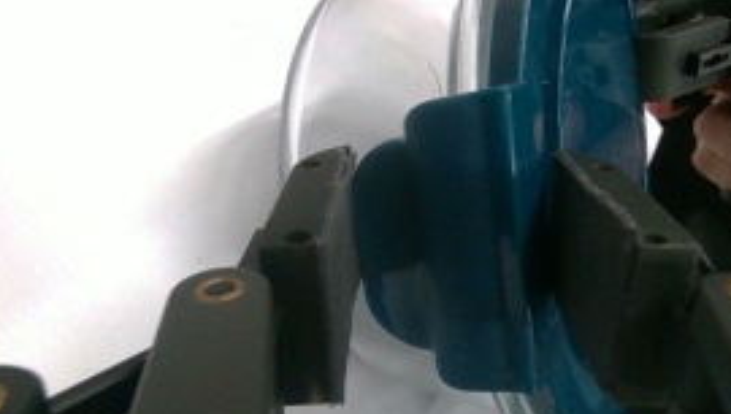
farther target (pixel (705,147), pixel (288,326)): pixel (705,147)
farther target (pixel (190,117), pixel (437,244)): pixel (190,117)
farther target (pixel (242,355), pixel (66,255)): pixel (66,255)
